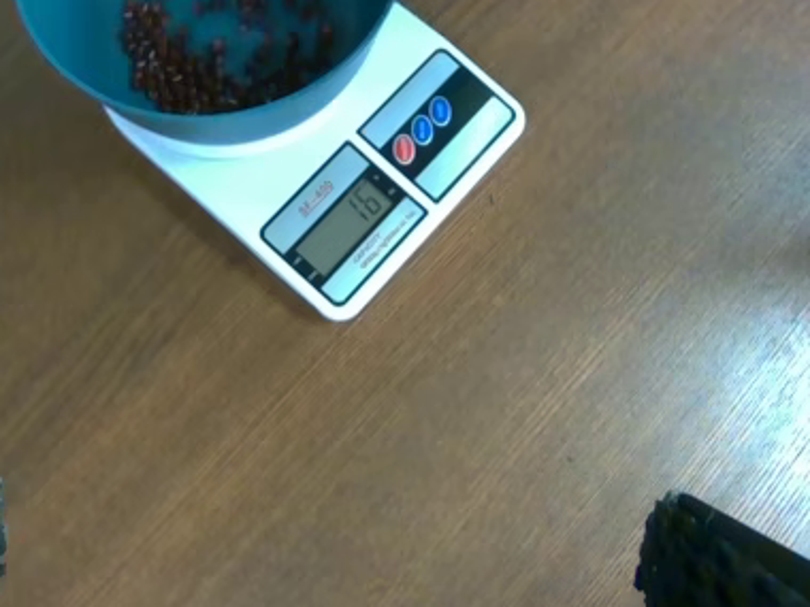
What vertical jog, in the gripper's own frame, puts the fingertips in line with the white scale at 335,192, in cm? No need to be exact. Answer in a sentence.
The up/down offset of the white scale at 335,192 from the tool axis, in the gripper's own frame, is 4 centimeters down.
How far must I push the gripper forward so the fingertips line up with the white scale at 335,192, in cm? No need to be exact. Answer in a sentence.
The white scale at 335,192 lies ahead of the gripper tips, along the gripper axis, by 26 centimeters.
